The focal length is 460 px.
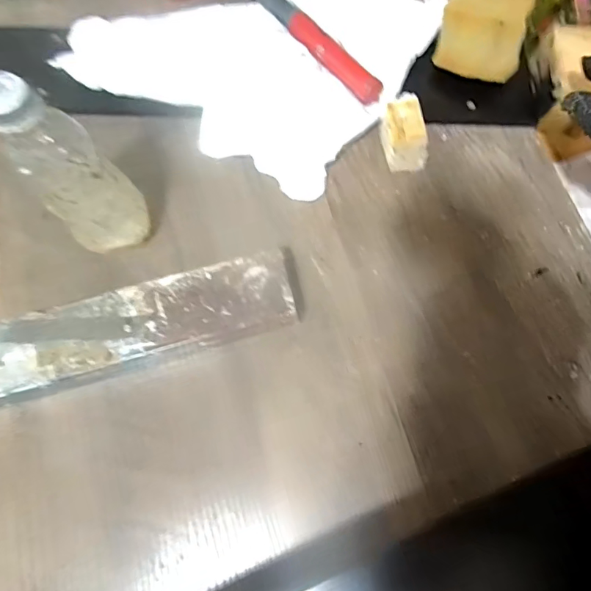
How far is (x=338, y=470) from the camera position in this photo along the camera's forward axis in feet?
1.160

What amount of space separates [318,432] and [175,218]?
226 mm

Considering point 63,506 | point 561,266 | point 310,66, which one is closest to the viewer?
point 63,506

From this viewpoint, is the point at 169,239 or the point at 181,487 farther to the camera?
the point at 169,239

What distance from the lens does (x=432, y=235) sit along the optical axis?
40.9 centimetres

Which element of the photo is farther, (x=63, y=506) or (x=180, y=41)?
(x=180, y=41)

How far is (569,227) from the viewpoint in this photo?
15.99 inches

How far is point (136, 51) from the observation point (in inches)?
17.71

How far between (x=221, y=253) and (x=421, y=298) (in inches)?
7.09

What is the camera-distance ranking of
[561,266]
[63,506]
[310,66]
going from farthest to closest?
1. [310,66]
2. [561,266]
3. [63,506]

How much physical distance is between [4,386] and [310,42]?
15.28 inches

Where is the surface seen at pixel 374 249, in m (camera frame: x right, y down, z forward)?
(0.072, -0.042, 0.408)

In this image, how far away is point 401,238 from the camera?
1.343 ft

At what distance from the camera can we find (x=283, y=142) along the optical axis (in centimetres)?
42.9

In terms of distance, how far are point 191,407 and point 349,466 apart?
130 millimetres

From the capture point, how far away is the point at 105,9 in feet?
1.728

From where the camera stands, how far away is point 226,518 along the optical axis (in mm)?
350

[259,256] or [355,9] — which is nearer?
[259,256]

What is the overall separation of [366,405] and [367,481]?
55mm

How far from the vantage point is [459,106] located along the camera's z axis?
1.439 feet

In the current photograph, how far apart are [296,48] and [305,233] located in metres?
0.190

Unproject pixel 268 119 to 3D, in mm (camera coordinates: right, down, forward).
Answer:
(-24, -168, 434)

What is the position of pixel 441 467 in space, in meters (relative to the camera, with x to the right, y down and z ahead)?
(0.112, 0.131, 0.349)
